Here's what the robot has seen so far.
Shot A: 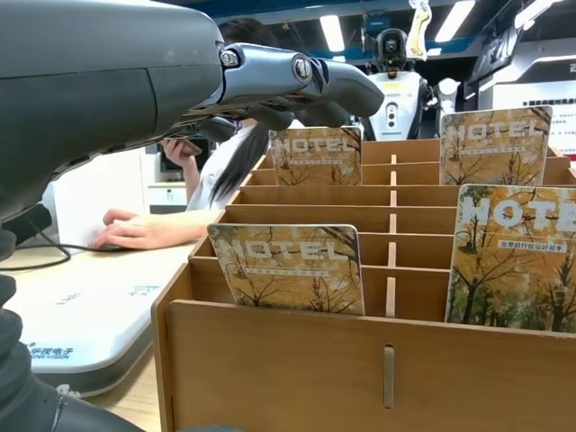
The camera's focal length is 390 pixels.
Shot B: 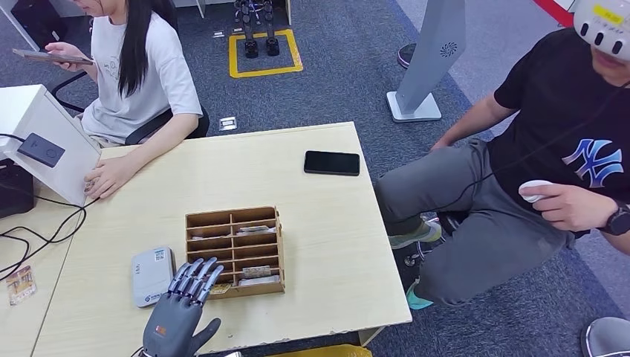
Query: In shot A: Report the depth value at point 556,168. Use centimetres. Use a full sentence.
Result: The scene depth at point 556,168 is 22.3 cm.
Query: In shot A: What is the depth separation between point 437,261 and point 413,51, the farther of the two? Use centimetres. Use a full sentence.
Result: Depth-wise, point 413,51 exceeds point 437,261 by 170.7 cm.
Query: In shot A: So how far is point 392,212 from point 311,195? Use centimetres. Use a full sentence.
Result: The distance from point 392,212 to point 311,195 is 5.2 cm.
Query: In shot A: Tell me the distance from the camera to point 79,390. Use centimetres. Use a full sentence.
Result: Point 79,390 lies at roughly 21.9 cm from the camera.
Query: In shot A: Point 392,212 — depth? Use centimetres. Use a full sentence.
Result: The distance from the camera to point 392,212 is 20.3 cm.
